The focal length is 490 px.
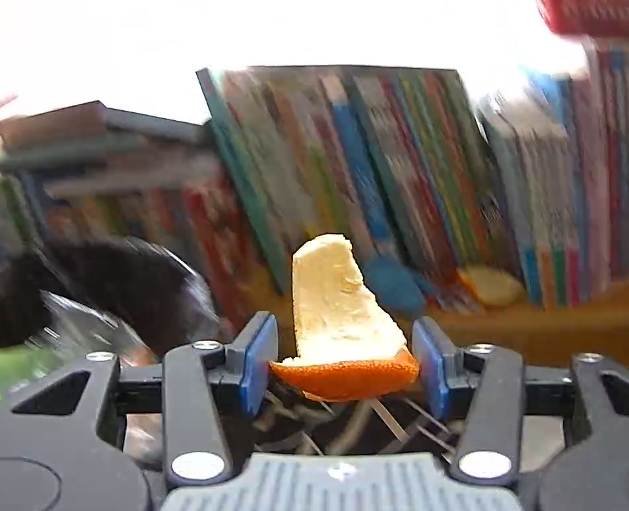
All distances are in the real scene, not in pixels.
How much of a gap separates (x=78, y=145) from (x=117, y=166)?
0.157 ft

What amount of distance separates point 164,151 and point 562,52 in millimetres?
352

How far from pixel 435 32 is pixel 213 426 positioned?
0.433 metres

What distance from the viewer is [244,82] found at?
0.415 m

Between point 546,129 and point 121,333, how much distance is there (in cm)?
33.2

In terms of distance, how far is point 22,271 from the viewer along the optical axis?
13.39 inches

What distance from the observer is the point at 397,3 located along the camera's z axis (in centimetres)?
46.9

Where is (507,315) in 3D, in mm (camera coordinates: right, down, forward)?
(171, 56, 415)

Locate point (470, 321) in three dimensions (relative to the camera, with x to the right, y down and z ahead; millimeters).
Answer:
(138, 61, 420)

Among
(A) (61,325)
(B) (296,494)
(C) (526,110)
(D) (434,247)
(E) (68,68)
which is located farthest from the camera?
(E) (68,68)

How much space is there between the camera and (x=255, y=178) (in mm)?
444

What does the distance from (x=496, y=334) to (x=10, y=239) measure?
53.0 centimetres

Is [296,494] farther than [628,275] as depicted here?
No

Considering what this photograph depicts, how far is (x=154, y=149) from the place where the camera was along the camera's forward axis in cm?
42.3

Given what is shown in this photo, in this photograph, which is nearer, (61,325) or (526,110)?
(61,325)

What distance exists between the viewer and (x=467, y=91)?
378 millimetres

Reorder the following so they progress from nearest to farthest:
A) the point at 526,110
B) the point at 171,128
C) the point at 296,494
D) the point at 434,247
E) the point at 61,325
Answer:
the point at 296,494 → the point at 61,325 → the point at 526,110 → the point at 171,128 → the point at 434,247

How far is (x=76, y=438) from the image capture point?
0.061m

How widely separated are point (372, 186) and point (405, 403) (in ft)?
0.682

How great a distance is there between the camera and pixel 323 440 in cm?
43.4

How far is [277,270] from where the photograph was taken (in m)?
0.483

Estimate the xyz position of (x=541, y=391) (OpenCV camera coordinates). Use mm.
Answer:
(42, 26, 82)

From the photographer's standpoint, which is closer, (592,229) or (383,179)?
(592,229)
